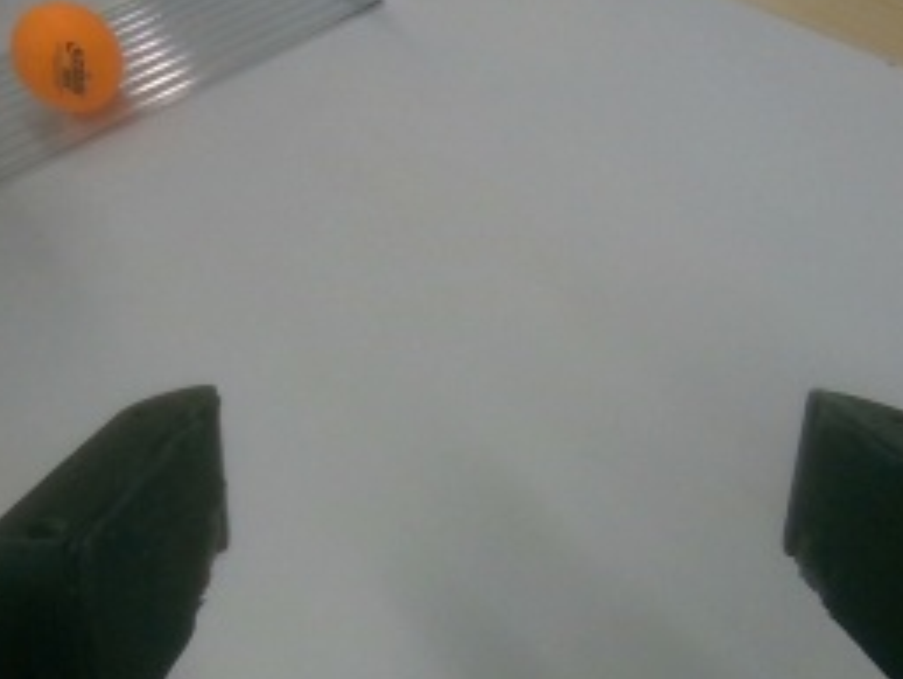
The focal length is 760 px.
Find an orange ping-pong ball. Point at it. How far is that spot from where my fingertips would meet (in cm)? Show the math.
Where the fingertips would meet: at (496, 422), depth: about 11.2 cm
Orange ping-pong ball: at (64, 43), depth: about 28.5 cm
Forward = object depth - fingertip depth = 28.5 - 11.2 = 17.3 cm
Right of the fingertips: about -14.9 cm
Down from the fingertips: about -13.2 cm
Total distance = sqrt(forward^2 + right^2 + down^2) = sqrt(17.3^2 + (-14.9)^2 + (-13.2)^2) = 26.4 cm
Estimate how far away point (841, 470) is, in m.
0.09
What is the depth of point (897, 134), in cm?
27.7
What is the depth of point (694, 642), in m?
0.18
